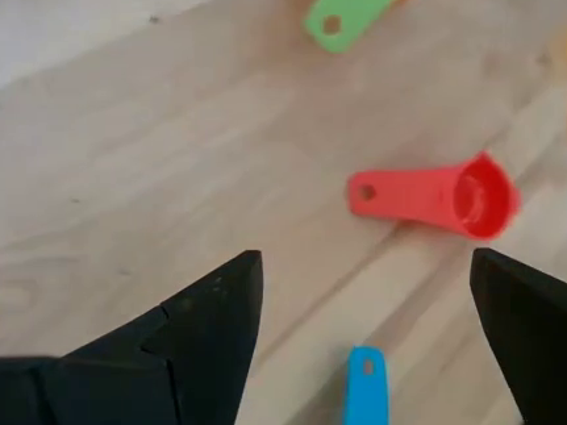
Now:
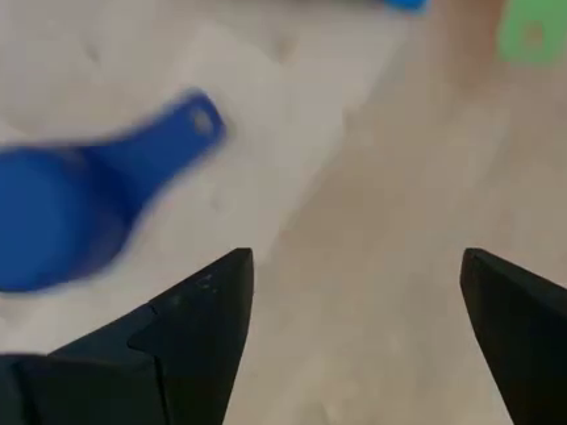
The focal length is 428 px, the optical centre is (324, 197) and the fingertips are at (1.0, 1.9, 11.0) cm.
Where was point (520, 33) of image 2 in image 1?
[322, 21]
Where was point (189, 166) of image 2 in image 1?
out of view
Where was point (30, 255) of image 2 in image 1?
out of view
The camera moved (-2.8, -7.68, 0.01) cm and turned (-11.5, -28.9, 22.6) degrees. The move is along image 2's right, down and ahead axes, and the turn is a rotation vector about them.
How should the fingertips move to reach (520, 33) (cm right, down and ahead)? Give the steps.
Same point in image 1: (322, 21)
Lens distortion: small
Without the rotation = (322, 21) rotated by (11.5, 28.9, -22.6) degrees = (457, -142)
Disparity in y = -142 - 33 = -175 px
Pixels from centre = -142 - 197 = -339 px
Depth = (focal length * move down - pixels from centre * move ahead) / disparity = (428 * (-7.68) - (-339) * 0.01) / (-175) = (-3287.04 - (-3.39)) / (-175) = -3283.65 / (-175) = 18.8 cm
Right of the camera = (x - centre x) * depth / focal length = (520 - 324) * 18.8 / 428 = 8.6 cm
Down from the camera = (y - centre y) * depth / focal length = (33 - 197) * 18.8 / 428 = -7.2 cm
From the fingertips = (right, down, depth) - fingertips = (8.6, -7.2, 18.8) - (1.0, 1.9, 11.0) = (7.6, -9.1, 7.8) cm
Would closing now pinch that exact spot? no
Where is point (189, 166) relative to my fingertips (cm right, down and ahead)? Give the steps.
Same point in image 1: out of view, so can't triangulate
Depth by eye ~ 21.9 cm
Right of the camera = (x - centre x) * depth / focal length = (189 - 324) * 21.9 / 428 = -6.9 cm
Down from the camera = (y - centre y) * depth / focal length = (166 - 197) * 21.9 / 428 = -1.6 cm
From the fingertips = (right, down, depth) - fingertips = (-6.9, -1.6, 21.9) - (1.0, 1.9, 11.0) = (-7.9, -3.5, 10.9) cm
Would closing now pinch that exact spot? no
